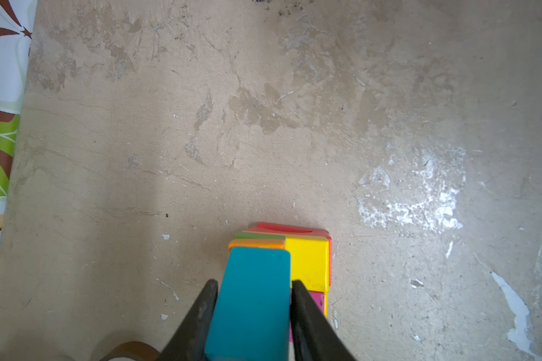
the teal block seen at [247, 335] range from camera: 0.07 metres.
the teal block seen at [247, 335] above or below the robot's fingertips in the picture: Below.
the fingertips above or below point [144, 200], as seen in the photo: Below.
